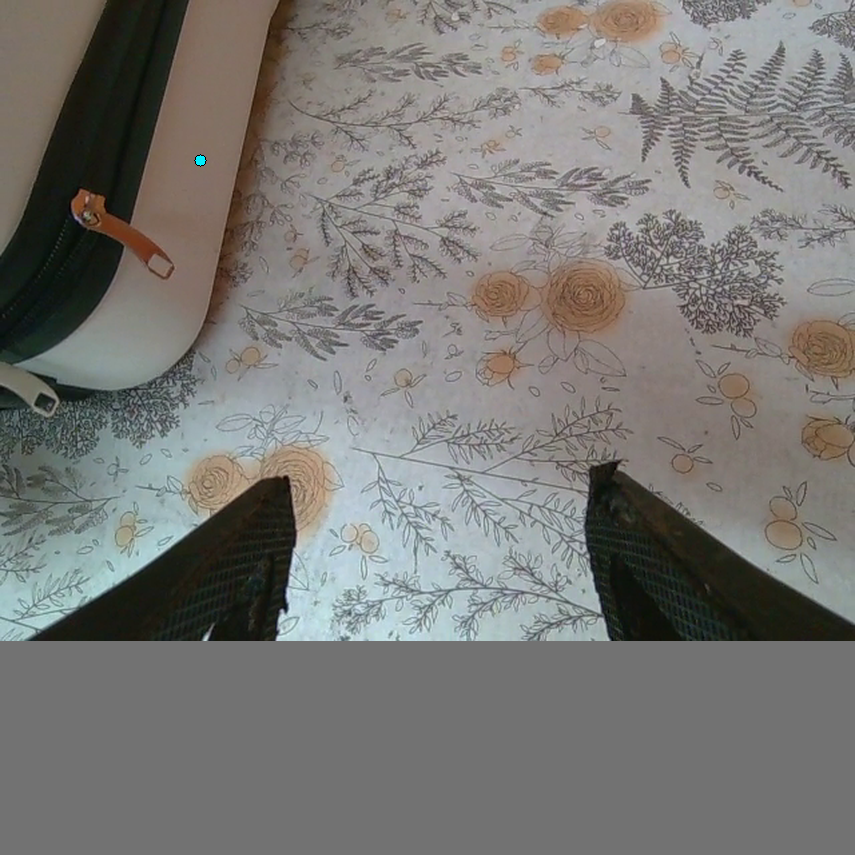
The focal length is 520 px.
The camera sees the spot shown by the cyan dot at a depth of 28 centimetres.
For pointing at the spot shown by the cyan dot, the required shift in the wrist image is up.
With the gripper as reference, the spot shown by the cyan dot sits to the left.
